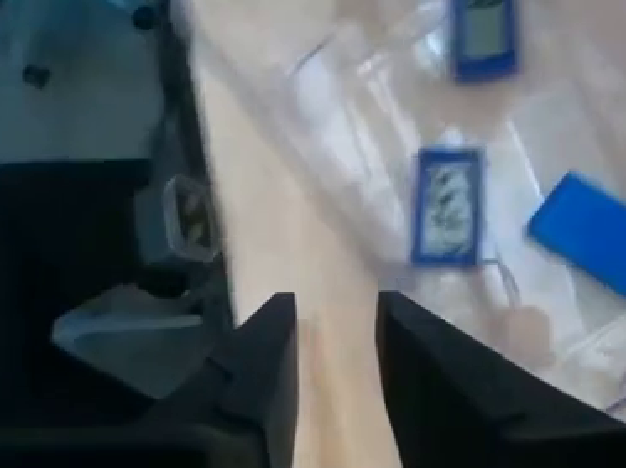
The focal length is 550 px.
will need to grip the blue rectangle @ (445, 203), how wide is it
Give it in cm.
The width of the blue rectangle @ (445, 203) is 3 cm.

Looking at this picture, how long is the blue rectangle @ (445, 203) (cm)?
The estimate for the length of the blue rectangle @ (445, 203) is 6 cm.

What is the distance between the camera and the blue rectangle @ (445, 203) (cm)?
The blue rectangle @ (445, 203) is at a depth of 28 cm.

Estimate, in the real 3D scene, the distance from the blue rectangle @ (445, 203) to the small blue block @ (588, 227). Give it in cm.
The small blue block @ (588, 227) lies at a distance from the blue rectangle @ (445, 203) of about 7 cm.

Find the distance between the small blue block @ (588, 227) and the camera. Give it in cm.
In this image, the depth of the small blue block @ (588, 227) is roughly 25 cm.

